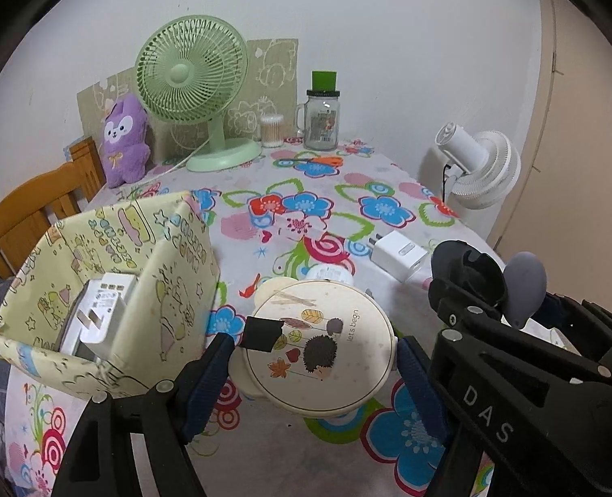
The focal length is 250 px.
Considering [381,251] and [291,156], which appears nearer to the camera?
[381,251]

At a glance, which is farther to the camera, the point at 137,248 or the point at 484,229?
the point at 484,229

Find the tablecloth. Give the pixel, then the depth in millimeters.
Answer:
[311, 465], 115 millimeters

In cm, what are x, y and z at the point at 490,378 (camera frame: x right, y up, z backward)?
(4.7, -3.2, -4.4)

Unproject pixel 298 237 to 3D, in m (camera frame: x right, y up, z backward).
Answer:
(-0.009, 0.013, -0.289)

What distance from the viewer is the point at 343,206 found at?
343 millimetres

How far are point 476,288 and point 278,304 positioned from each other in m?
0.116

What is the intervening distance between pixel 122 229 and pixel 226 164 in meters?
0.313

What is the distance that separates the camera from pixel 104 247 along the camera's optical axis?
193 millimetres

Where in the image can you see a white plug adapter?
[97,317]

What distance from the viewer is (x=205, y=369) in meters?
0.080

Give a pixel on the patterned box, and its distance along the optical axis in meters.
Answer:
(109, 295), 0.143 meters

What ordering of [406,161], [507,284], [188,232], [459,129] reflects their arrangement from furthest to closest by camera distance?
[406,161]
[459,129]
[188,232]
[507,284]

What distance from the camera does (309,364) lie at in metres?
0.102

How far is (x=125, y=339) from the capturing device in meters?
0.086

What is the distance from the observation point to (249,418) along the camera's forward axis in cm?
14.0

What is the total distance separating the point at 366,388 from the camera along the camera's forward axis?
94mm

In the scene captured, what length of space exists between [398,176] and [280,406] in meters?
0.443

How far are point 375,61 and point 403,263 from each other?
2.042 ft

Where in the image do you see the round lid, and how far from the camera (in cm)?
[318, 348], 10.7 cm

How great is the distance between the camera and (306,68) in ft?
1.694
